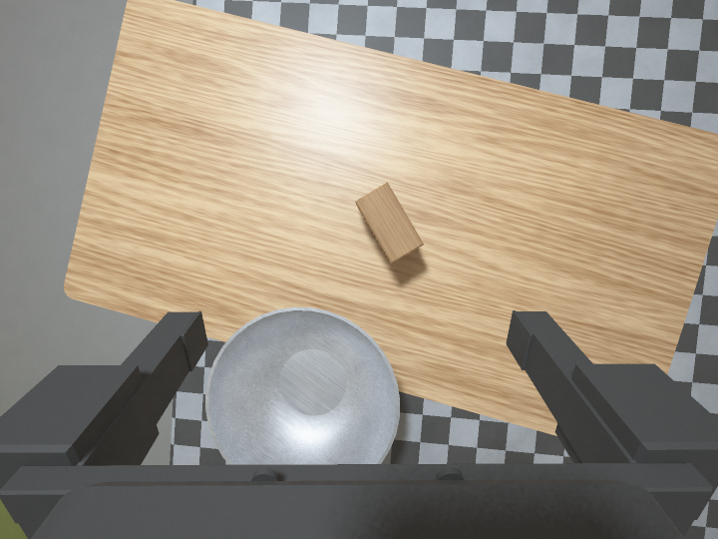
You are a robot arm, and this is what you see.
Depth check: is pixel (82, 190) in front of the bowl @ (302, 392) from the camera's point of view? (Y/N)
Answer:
N
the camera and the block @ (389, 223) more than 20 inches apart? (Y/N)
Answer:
N
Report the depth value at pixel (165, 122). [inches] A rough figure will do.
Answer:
Maybe 15 inches.
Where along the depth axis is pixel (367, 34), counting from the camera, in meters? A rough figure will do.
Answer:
0.38 meters or so.
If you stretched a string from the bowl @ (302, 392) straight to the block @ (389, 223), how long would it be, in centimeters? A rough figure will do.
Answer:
Somewhere around 20 centimeters.
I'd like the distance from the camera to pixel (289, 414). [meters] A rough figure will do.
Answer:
About 0.39 meters from the camera.
